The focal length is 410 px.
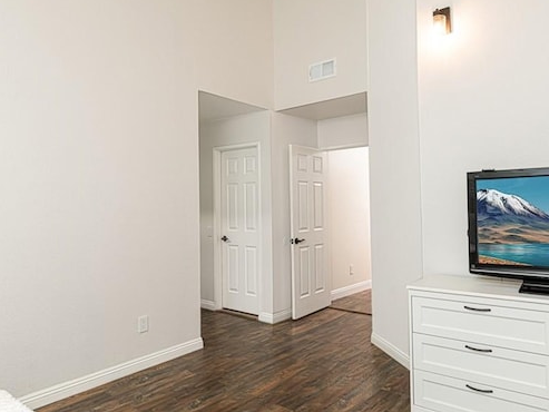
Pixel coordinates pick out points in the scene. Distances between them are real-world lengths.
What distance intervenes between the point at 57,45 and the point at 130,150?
86cm

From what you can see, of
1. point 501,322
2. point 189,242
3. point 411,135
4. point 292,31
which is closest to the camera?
point 501,322

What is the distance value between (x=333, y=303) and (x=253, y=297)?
1171mm

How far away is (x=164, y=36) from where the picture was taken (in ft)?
11.5

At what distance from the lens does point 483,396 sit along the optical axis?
221 cm

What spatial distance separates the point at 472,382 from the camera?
2.24 meters

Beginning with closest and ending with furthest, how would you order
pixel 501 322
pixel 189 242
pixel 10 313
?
pixel 501 322 → pixel 10 313 → pixel 189 242

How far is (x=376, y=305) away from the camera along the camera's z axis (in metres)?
3.63

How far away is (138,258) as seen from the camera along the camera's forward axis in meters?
3.28

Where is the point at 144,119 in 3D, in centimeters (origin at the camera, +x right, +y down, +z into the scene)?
(-105, -70, 334)

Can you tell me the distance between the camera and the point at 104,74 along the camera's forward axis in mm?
3095

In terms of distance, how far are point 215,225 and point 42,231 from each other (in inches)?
99.1

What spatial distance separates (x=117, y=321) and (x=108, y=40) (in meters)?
2.12

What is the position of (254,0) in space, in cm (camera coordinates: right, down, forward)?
(-21, -220, 441)

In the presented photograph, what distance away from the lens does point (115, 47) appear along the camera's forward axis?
317cm

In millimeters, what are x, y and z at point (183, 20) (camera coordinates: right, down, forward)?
(-807, -1642, 3658)

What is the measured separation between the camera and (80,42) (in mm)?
2971

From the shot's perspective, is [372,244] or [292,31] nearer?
[372,244]

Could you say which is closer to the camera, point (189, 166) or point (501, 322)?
point (501, 322)

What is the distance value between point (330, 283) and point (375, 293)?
1616mm

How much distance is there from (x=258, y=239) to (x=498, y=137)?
273 cm

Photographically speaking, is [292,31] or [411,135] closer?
[411,135]

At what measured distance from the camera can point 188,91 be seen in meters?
3.68
